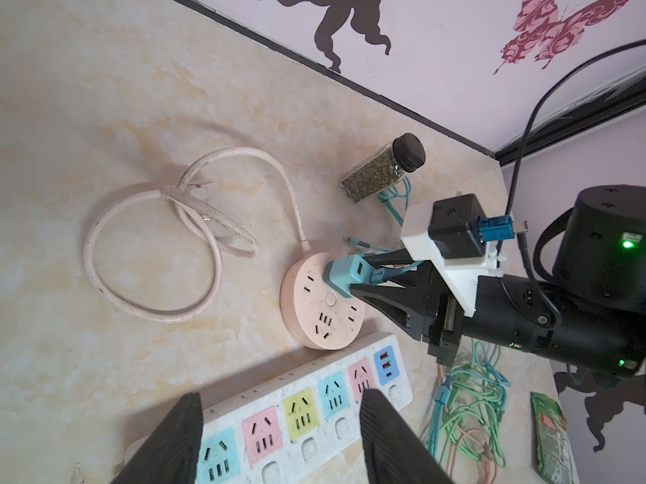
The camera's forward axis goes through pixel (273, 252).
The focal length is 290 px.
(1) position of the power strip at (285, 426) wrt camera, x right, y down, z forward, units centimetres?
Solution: (0.5, 15.7, 26.6)
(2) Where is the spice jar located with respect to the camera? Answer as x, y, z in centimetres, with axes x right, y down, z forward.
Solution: (14.2, -9.4, 34.1)
